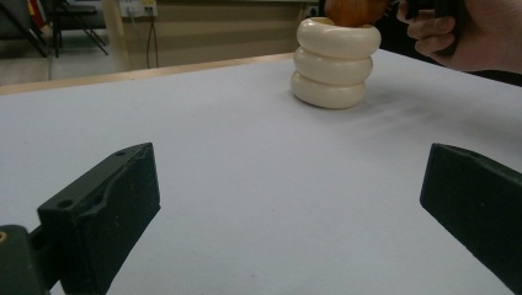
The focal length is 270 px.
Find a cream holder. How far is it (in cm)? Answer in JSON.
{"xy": [333, 59], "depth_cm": 31.9}
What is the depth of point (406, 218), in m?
0.201
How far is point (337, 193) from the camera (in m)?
0.220
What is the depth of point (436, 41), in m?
0.318
